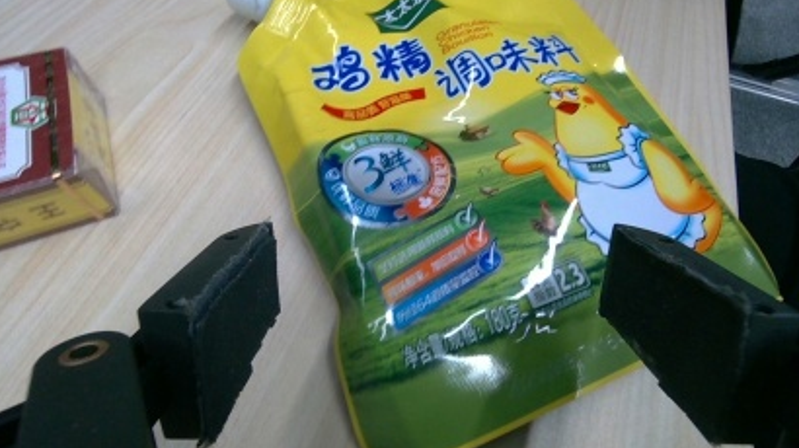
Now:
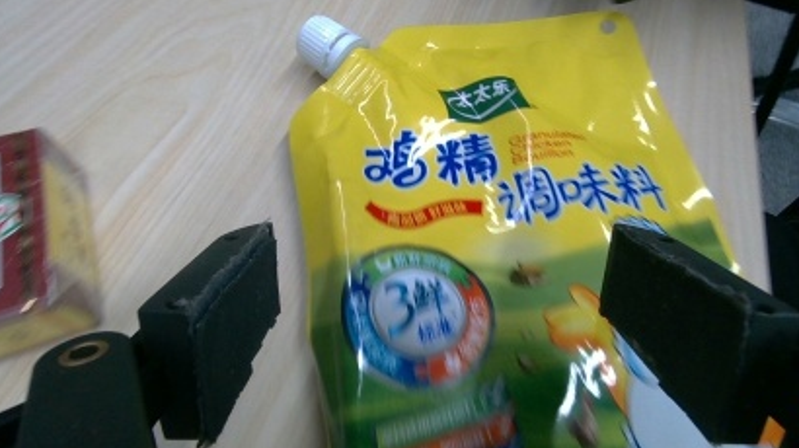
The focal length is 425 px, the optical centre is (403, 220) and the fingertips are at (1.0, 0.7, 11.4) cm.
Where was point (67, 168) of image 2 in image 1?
[88, 86]
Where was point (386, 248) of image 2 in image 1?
[348, 135]
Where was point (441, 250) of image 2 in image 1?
[396, 129]
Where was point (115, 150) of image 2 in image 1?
[131, 80]
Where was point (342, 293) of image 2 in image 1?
[316, 171]
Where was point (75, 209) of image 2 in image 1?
[95, 118]
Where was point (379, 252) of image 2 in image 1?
[342, 138]
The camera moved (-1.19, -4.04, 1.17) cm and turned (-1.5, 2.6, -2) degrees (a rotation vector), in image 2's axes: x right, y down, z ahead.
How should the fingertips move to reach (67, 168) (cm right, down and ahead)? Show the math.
In image 1: (88, 86)
Lens distortion: small
Corrected for the turn = (88, 86) rotated by (1.5, -2.6, 2) degrees = (59, 57)
Shift in y = 57 - 168 = -111 px
Pixels from centre = 57 - 220 = -163 px
Depth = (focal length · move down - pixels from centre · move ahead) / shift = (425 · (-4.04) - (-163) · 1.17) / (-111) = (-1717 - (-190.71)) / (-111) = -1526.29 / (-111) = 13.8 cm
Right of the camera ≈ -11.1 cm
Down from the camera ≈ -1.7 cm
Offset = (right, down, depth) - fingertips = (-11.1, -1.7, 13.8) - (1.0, 0.7, 11.4) = (-12.1, -2.4, 2.4) cm
Between the fingers? no
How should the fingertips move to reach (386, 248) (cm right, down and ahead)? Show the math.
In image 1: (348, 135)
Lens distortion: small
Corrected for the turn = (348, 135) rotated by (1.5, -2.6, 2) degrees = (331, 121)
Shift in y = 121 - 248 = -127 px
Pixels from centre = 121 - 220 = -99 px
Depth = (focal length · move down - pixels from centre · move ahead) / shift = (425 · (-4.04) - (-99) · 1.17) / (-127) = (-1717 - (-115.83)) / (-127) = -1601.17 / (-127) = 12.6 cm
Right of the camera = (x - centre x) · depth / focal length = (386 - 403) · 12.6 / 425 = -0.5 cm
Down from the camera = (y - centre y) · depth / focal length = (248 - 220) · 12.6 / 425 = 0.8 cm
Offset = (right, down, depth) - fingertips = (-0.5, 0.8, 12.6) - (1.0, 0.7, 11.4) = (-1.5, 0.1, 1.2) cm
Between the fingers? maybe
